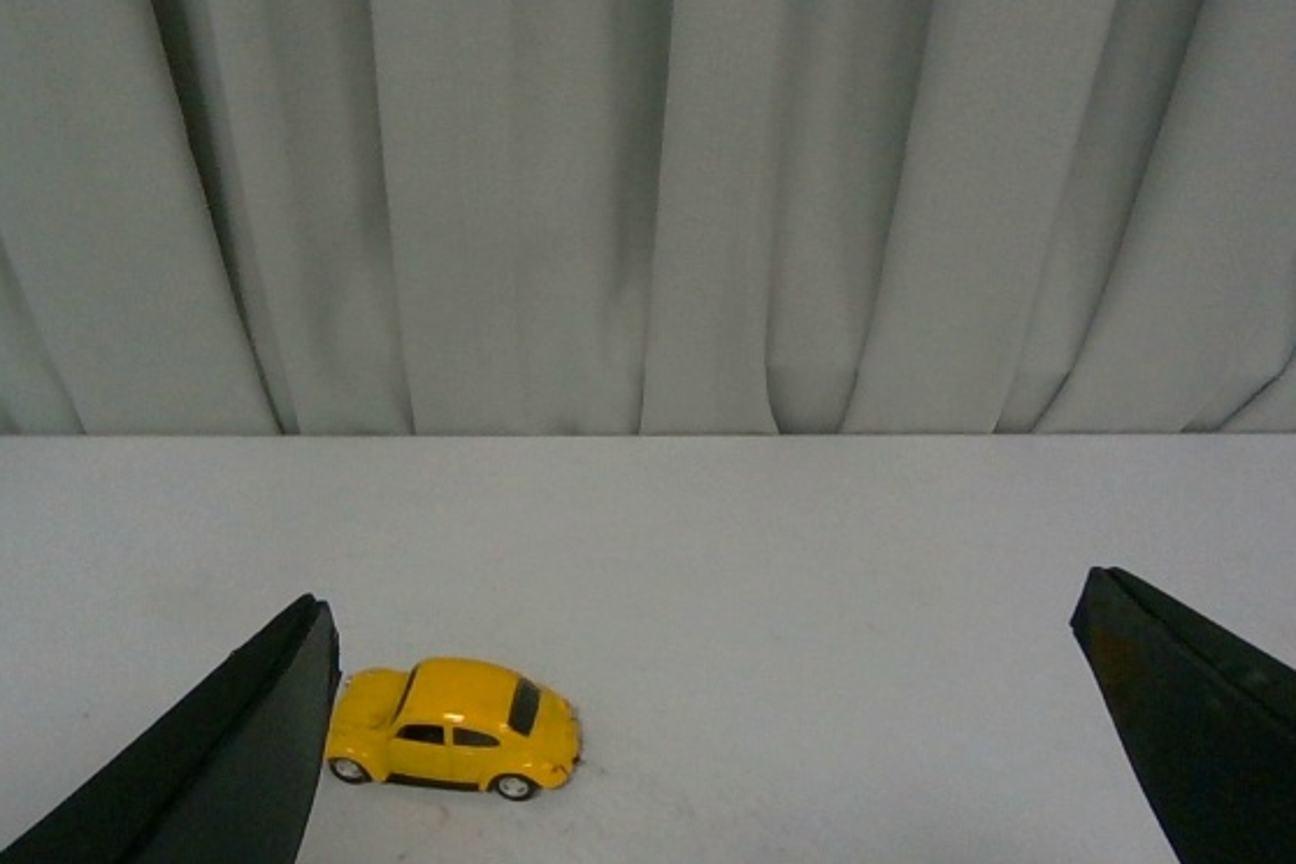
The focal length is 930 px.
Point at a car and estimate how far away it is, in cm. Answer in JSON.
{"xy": [461, 721], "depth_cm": 36.3}
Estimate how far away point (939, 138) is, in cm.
46.2
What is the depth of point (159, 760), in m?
0.075
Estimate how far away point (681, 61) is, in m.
0.440
